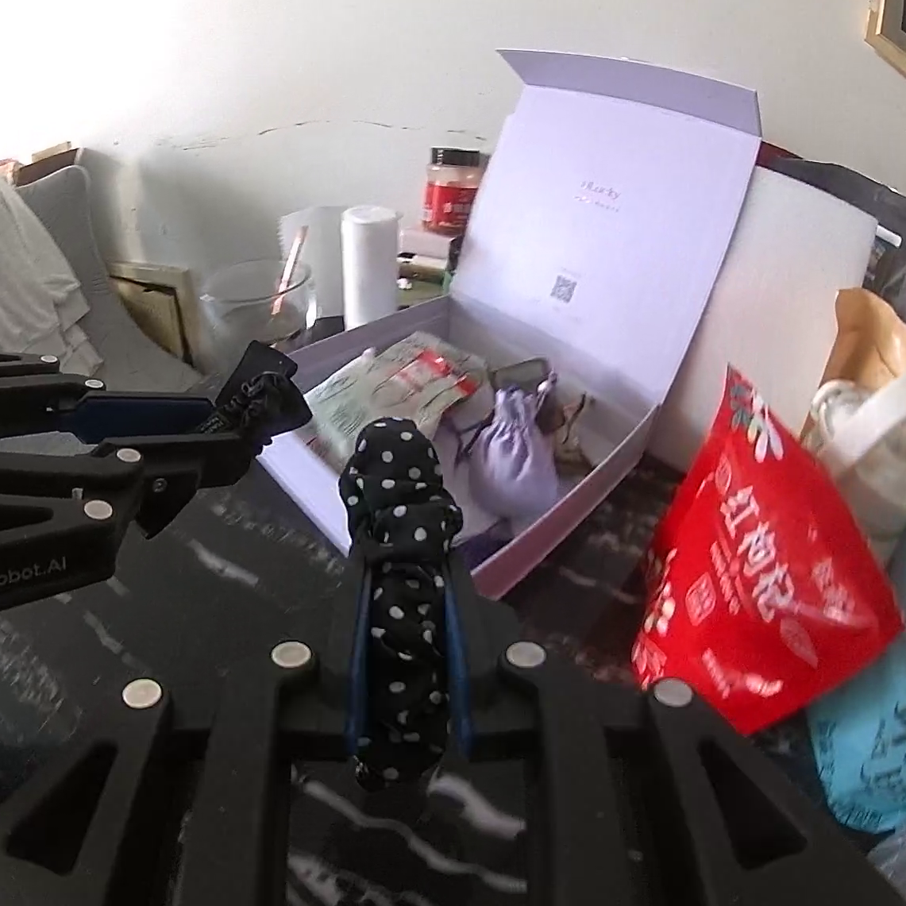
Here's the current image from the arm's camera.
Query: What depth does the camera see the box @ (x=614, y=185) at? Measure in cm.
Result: Estimated at 32.5 cm.
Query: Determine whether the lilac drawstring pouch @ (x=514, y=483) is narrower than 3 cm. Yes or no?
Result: no
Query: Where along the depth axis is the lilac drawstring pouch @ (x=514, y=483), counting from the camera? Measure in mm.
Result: I'd say 288 mm.
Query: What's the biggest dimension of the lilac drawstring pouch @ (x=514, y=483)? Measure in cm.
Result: It measures roughly 8.2 cm.
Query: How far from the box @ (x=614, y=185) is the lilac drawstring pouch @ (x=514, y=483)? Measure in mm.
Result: Somewhere around 250 mm.
